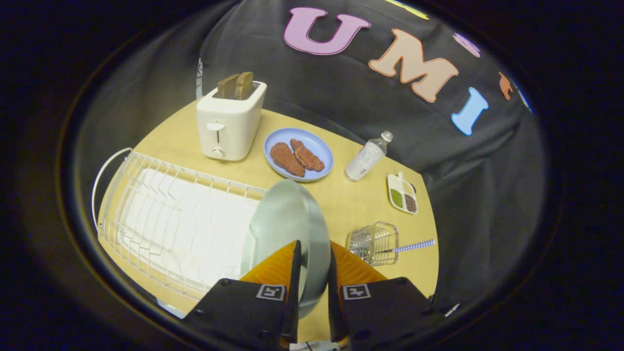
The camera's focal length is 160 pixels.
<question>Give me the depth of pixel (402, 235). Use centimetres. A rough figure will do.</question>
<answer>About 44 centimetres.</answer>
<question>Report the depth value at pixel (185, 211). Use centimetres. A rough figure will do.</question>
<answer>24 centimetres or so.</answer>
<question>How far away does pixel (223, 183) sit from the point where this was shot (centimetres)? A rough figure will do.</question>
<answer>Estimated at 32 centimetres.</answer>
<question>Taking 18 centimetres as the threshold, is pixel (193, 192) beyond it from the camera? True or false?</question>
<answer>True</answer>
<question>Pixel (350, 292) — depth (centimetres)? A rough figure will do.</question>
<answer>Roughly 6 centimetres.</answer>
